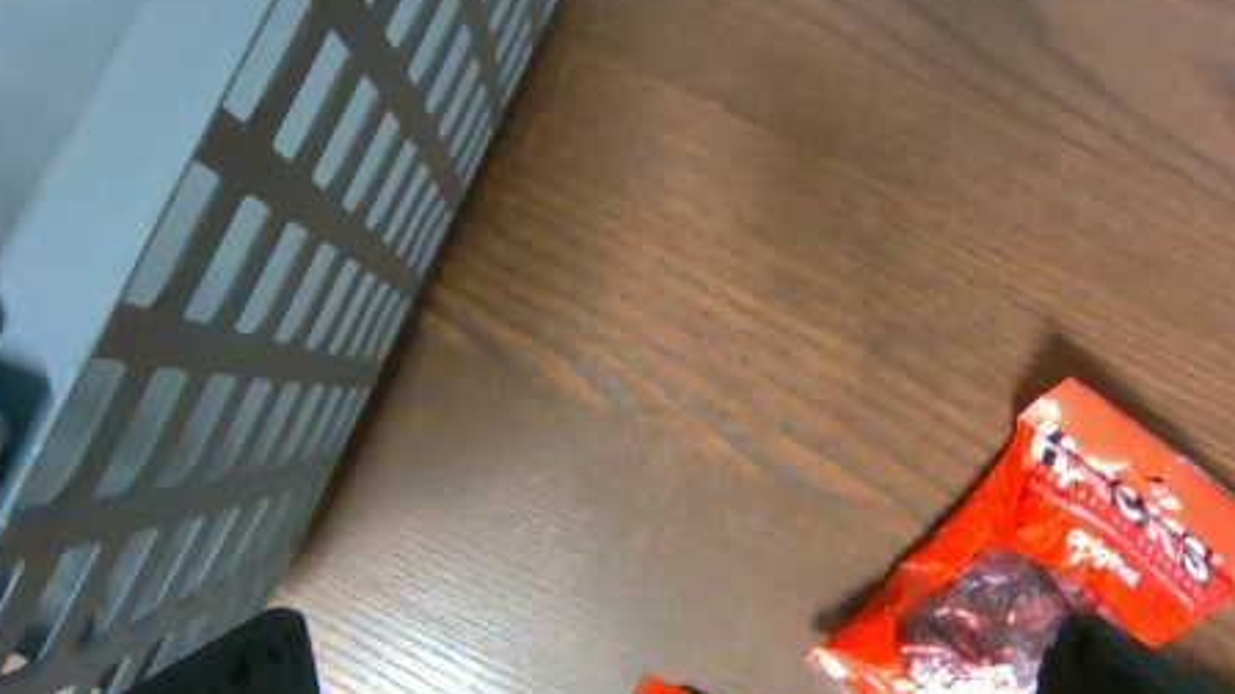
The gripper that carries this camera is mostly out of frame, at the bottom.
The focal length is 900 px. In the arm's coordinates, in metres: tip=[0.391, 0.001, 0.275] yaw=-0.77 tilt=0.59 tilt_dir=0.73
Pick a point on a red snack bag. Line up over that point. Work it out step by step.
Red snack bag: pixel (1095, 527)
Where the gripper would land: (635, 516)
Offset right in the image ≈ 0.180 m
Offset up in the image ≈ -0.001 m
Image right, in the arm's axes = (cos(yaw), sin(yaw)) = (cos(-0.77), sin(-0.77)) = (0.718, -0.696)
Image up, in the arm's axes = (-sin(yaw), cos(yaw)) = (0.696, 0.718)
Move = offset right × image right + offset up × image up = 0.180 × (0.718, -0.696) + (-0.001) × (0.696, 0.718) = (0.129, -0.126) m
Goal = tip + move = (0.391, 0.001) + (0.129, -0.126) = (0.520, -0.125) m
Distance to move = √(0.129² + (-0.126)²) = 0.180 m
Lined up to begin with (within 0.02 m)? 0.180 ≥ 0.02, so no
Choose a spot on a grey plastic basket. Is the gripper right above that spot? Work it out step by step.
Grey plastic basket: pixel (263, 26)
Where the gripper would land: (635, 516)
Offset right in the image ≈ -0.055 m
Offset up in the image ≈ 0.079 m
Image right, in the arm's axes = (cos(yaw), sin(yaw)) = (cos(-0.77), sin(-0.77)) = (0.718, -0.696)
Image up, in the arm's axes = (-sin(yaw), cos(yaw)) = (0.696, 0.718)
Move = offset right × image right + offset up × image up = -0.055 × (0.718, -0.696) + 0.079 × (0.696, 0.718) = (0.015, 0.095) m
Goal = tip + move = (0.391, 0.001) + (0.015, 0.095) = (0.406, 0.096) m
Distance to move = √(0.015² + 0.095²) = 0.096 m
Lined up (within 0.02 m)? 0.096 ≥ 0.02, so no
